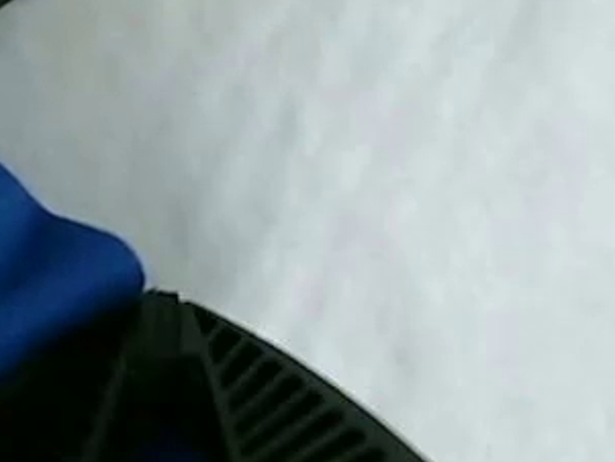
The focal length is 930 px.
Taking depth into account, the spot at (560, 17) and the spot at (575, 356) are 1.8 in apart.
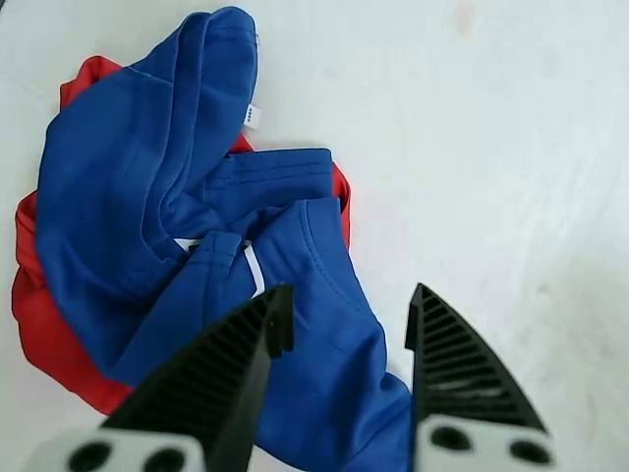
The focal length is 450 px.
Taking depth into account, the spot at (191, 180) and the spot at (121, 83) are 2.5 in apart.
